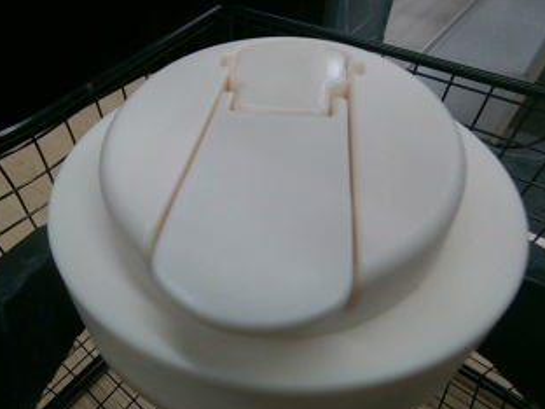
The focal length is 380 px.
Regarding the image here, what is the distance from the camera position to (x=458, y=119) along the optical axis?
1.585 metres

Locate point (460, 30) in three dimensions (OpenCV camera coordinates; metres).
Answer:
(1.001, -0.936, 2.151)

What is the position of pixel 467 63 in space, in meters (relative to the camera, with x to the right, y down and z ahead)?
(0.915, -0.667, 1.898)

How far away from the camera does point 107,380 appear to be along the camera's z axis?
0.207m

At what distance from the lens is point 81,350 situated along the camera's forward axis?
0.705ft

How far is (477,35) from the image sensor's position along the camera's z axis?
2.109m

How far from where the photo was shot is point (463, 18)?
227.1 cm

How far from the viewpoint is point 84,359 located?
8.11 inches

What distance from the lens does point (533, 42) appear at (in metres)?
2.064

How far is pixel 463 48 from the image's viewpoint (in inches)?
79.20

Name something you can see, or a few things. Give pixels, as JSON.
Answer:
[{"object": "lid", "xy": [283, 196]}]
